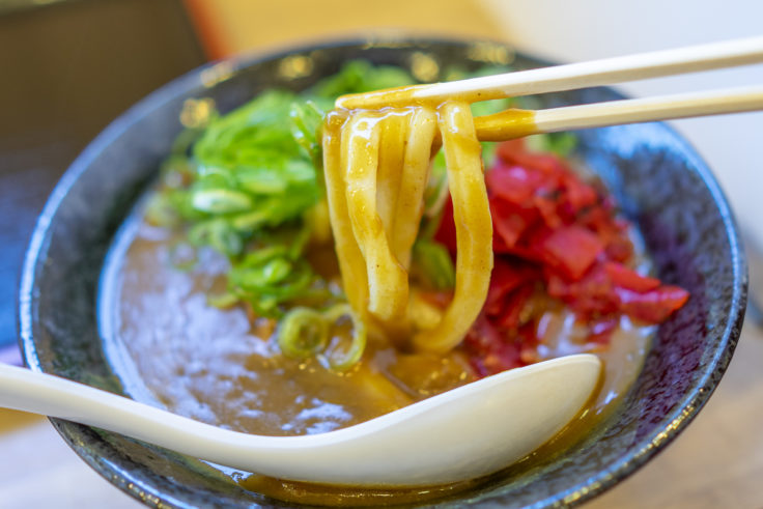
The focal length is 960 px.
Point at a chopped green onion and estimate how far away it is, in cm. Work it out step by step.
Location: (357, 337)
Edge pixels: (345, 303), (350, 367)
Span in the image = sqrt((350 - 345)**2 + (367 - 303)**2) = 64 px
Actual span ~ 1.7 cm
Depth = focal length * actual span / span in the image = 960 * 1.7 / 64 = 25.5 cm
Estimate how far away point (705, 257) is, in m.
0.252
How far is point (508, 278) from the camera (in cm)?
26.2
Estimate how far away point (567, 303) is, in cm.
26.3
